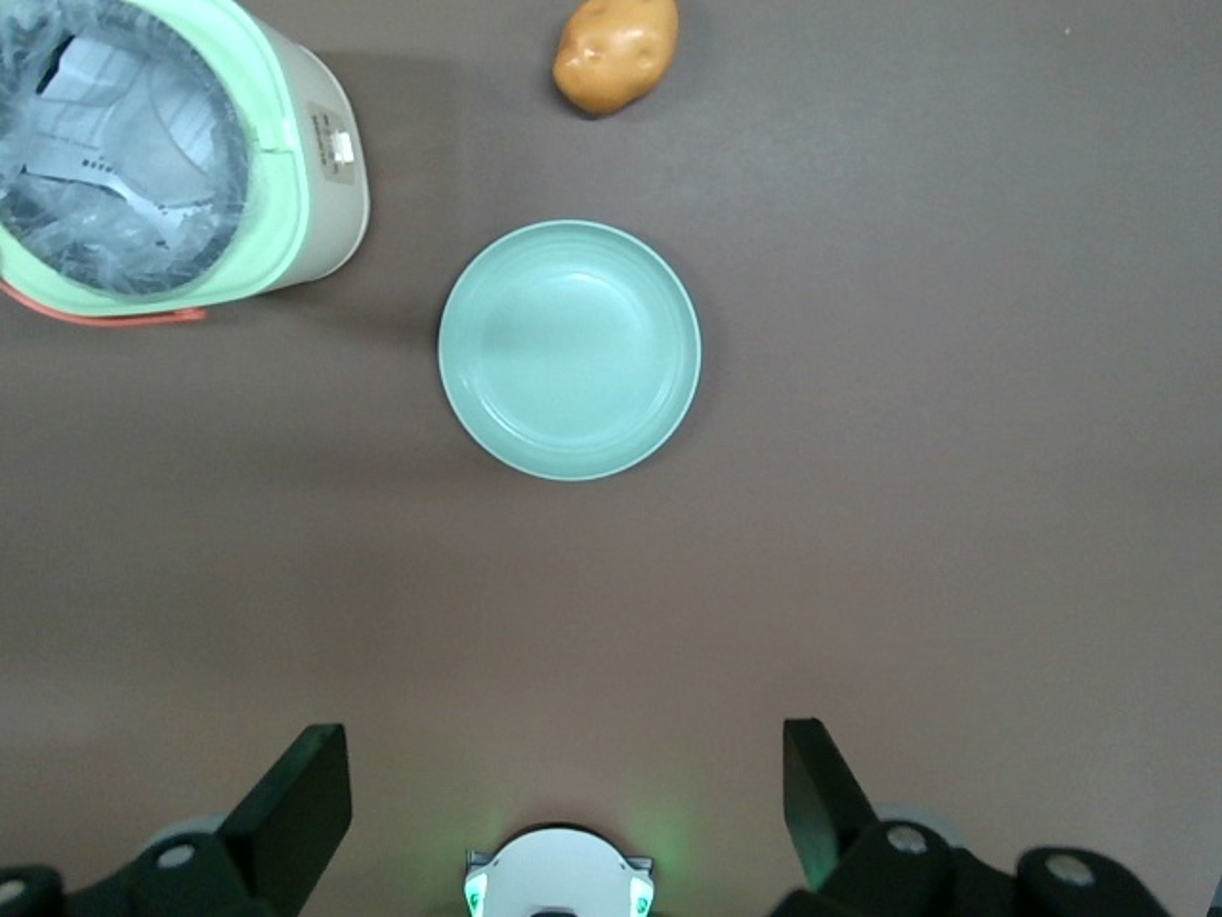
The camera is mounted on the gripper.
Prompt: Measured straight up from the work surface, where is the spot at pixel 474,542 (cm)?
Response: 0.0cm

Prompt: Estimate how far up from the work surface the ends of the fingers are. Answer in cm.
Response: 44.3cm

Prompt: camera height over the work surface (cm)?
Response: 57.5cm

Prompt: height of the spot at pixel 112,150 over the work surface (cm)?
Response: 18.6cm

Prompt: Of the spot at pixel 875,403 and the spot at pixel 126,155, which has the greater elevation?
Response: the spot at pixel 126,155

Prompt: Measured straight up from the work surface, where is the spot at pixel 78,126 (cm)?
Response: 18.7cm

